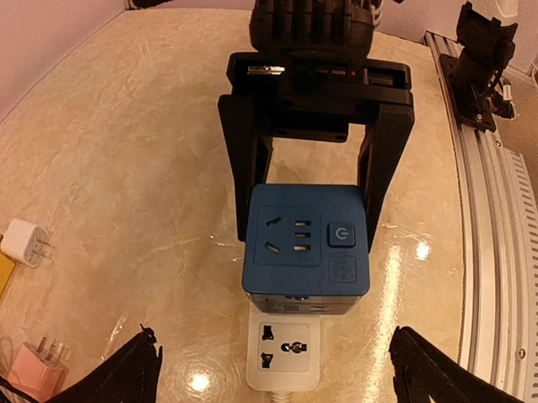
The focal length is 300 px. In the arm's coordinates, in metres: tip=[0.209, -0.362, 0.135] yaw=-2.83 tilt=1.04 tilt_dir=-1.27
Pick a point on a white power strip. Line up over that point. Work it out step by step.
White power strip: pixel (286, 348)
Going straight down, the gripper lands at: (272, 361)
Gap right in the image: about 0.010 m
Gap up in the image: about 0.008 m
Image right, in the arm's axes = (cos(yaw), sin(yaw)) = (cos(-2.83), sin(-2.83)) = (-0.952, -0.307)
Image up, in the arm's axes = (-sin(yaw), cos(yaw)) = (0.307, -0.952)
Move = gap right * image right + gap up * image up = 0.010 * (-0.952, -0.307) + 0.008 * (0.307, -0.952) = (-0.007, -0.011) m
Goal = tip + move = (0.209, -0.362) + (-0.007, -0.011) = (0.202, -0.373) m
Length of the move = sqrt((-0.007)^2 + (-0.011)^2) = 0.013 m
Already lined up (within 0.02 m)? 0.013 < 0.02, so yes
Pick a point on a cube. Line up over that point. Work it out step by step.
Cube: pixel (307, 239)
Going straight down, the gripper lands at: (272, 361)
Gap right in the image: about 0.018 m
Gap up in the image: about 0.051 m
Image right, in the arm's axes = (cos(yaw), sin(yaw)) = (cos(-2.83), sin(-2.83)) = (-0.952, -0.307)
Image up, in the arm's axes = (-sin(yaw), cos(yaw)) = (0.307, -0.952)
Move = gap right * image right + gap up * image up = 0.018 * (-0.952, -0.307) + 0.051 * (0.307, -0.952) = (-0.001, -0.054) m
Goal = tip + move = (0.209, -0.362) + (-0.001, -0.054) = (0.208, -0.416) m
Length of the move = sqrt((-0.001)^2 + (-0.054)^2) = 0.054 m
Already lined up (within 0.02 m)? 0.054 >= 0.02, so no
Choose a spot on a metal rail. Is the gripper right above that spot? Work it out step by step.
Metal rail: pixel (496, 253)
Going straight down, the gripper lands at: (272, 361)
Gap right in the image: about 0.237 m
Gap up in the image: about 0.077 m
Image right, in the arm's axes = (cos(yaw), sin(yaw)) = (cos(-2.83), sin(-2.83)) = (-0.952, -0.307)
Image up, in the arm's axes = (-sin(yaw), cos(yaw)) = (0.307, -0.952)
Move = gap right * image right + gap up * image up = 0.237 * (-0.952, -0.307) + 0.077 * (0.307, -0.952) = (-0.202, -0.146) m
Goal = tip + move = (0.209, -0.362) + (-0.202, -0.146) = (0.007, -0.508) m
Length of the move = sqrt((-0.202)^2 + (-0.146)^2) = 0.249 m
Lined up (within 0.02 m)? 0.249 >= 0.02, so no
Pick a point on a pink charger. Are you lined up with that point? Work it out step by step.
Pink charger: pixel (38, 357)
Going straight down, the gripper lands at: (272, 361)
Gap right in the image: about -0.195 m
Gap up in the image: about -0.020 m
Image right, in the arm's axes = (cos(yaw), sin(yaw)) = (cos(-2.83), sin(-2.83)) = (-0.952, -0.307)
Image up, in the arm's axes = (-sin(yaw), cos(yaw)) = (0.307, -0.952)
Move = gap right * image right + gap up * image up = -0.195 * (-0.952, -0.307) + (-0.020) * (0.307, -0.952) = (0.179, 0.079) m
Goal = tip + move = (0.209, -0.362) + (0.179, 0.079) = (0.388, -0.283) m
Length of the move = sqrt(0.179^2 + 0.079^2) = 0.196 m
Lined up (within 0.02 m)? 0.196 >= 0.02, so no
